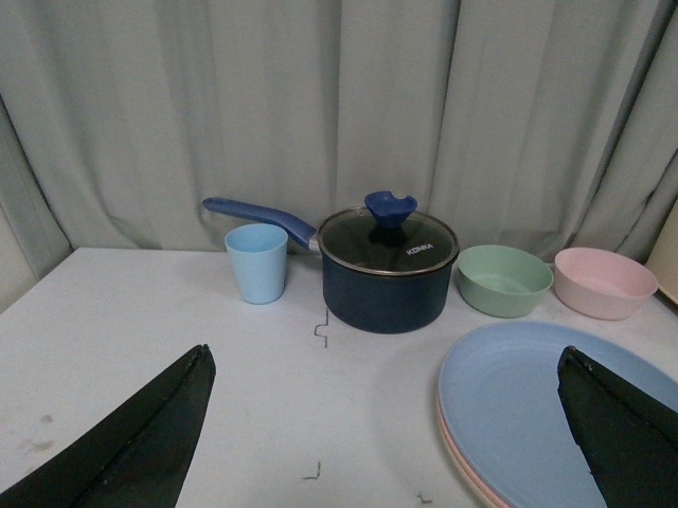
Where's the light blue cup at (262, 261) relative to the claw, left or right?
left
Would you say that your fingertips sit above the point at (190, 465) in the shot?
yes
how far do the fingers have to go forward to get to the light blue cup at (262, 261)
35.3 cm
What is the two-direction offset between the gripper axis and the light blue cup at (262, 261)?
left 9.9 cm and down 18.1 cm
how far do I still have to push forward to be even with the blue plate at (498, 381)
22.7 cm
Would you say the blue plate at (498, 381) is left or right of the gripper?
right
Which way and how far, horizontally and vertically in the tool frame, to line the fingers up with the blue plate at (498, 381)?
right 15.1 cm and down 24.7 cm
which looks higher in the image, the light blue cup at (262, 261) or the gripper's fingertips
the light blue cup at (262, 261)
